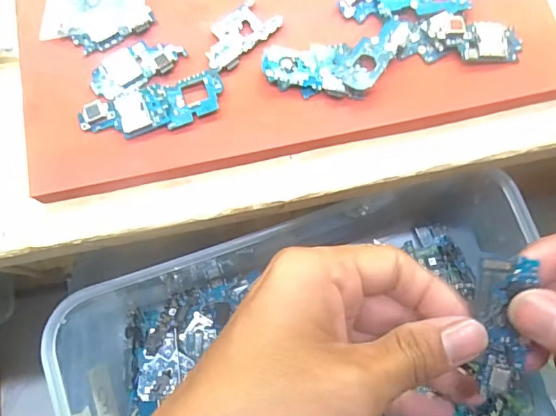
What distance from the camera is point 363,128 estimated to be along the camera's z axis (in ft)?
0.662

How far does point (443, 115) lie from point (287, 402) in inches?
5.39

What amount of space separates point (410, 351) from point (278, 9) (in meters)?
0.160

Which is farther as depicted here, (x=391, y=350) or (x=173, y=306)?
(x=173, y=306)

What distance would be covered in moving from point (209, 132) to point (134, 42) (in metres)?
0.057

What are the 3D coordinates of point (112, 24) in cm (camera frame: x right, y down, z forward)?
(-7.6, -8.4, 21.0)

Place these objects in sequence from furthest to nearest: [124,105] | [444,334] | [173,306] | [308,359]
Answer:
1. [173,306]
2. [124,105]
3. [444,334]
4. [308,359]

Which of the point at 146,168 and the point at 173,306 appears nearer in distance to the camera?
the point at 146,168

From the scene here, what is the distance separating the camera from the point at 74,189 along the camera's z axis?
8.00 inches

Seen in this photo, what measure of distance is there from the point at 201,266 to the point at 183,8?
0.155 m

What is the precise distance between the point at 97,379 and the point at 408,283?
18.0 cm

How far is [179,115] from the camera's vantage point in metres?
0.200

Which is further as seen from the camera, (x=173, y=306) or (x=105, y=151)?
(x=173, y=306)

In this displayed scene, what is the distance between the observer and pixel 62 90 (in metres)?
0.207

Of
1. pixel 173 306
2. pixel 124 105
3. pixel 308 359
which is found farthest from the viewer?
pixel 173 306

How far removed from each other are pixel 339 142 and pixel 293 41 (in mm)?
51

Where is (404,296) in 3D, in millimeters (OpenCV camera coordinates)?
(54, 37, 194)

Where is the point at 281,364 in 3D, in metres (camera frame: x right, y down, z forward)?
(0.001, 0.051, 0.150)

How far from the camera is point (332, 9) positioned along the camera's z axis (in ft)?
0.701

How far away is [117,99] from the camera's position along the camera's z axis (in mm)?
200

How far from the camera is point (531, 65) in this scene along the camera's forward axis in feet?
0.674

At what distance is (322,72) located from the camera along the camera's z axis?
20.2 cm

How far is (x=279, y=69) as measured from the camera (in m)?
0.201
